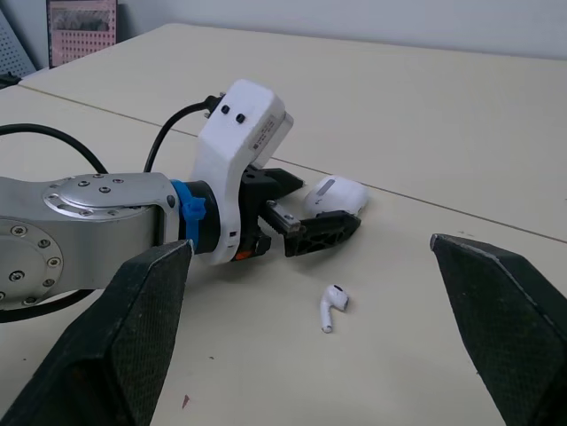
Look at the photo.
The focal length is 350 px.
I want to know how far point (71, 261) is from the camera. Report lengths in cm.
17.2 centimetres
I want to know how far point (456, 273) is from the camera. Report lengths in cm.
9.1 centimetres
I want to know how far the earbud at pixel (334, 302) is from the camera. Report lengths in cm.
22.5 centimetres
I want to know how far point (194, 233) is from the camera. Report lengths in cm.
19.9 centimetres
I want to know how far point (120, 334) is from the camera. Report lengths in cm.
6.0 centimetres
